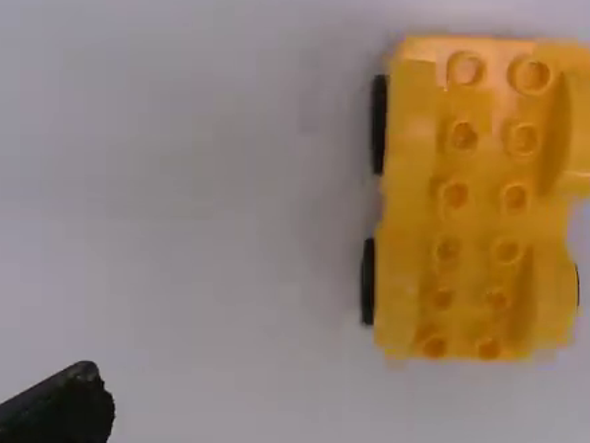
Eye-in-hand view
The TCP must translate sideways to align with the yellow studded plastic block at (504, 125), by 37 millimeters right.
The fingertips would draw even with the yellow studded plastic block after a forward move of 53 millimeters.
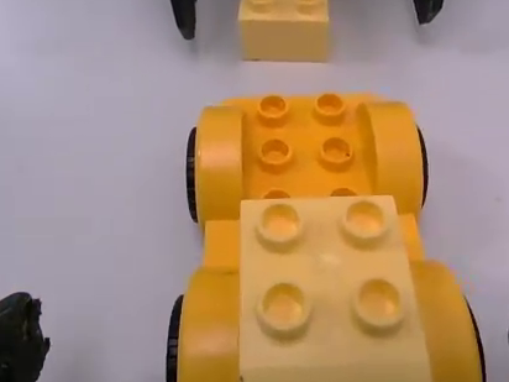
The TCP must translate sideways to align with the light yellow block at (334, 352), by 10 millimeters right.
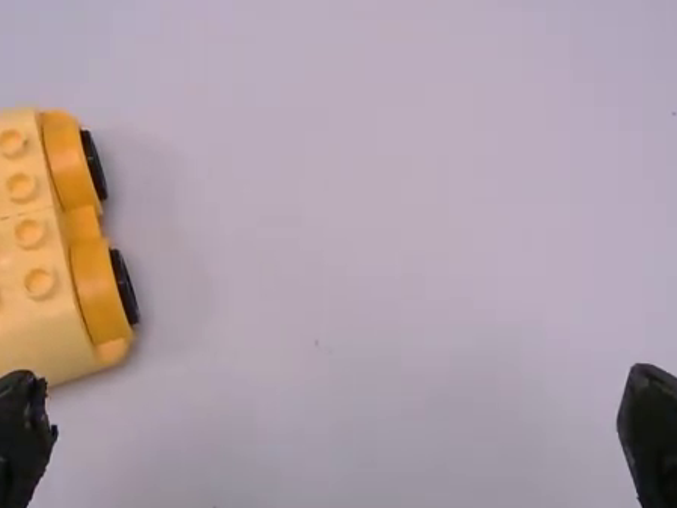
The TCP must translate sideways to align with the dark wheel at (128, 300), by 66 millimeters left.
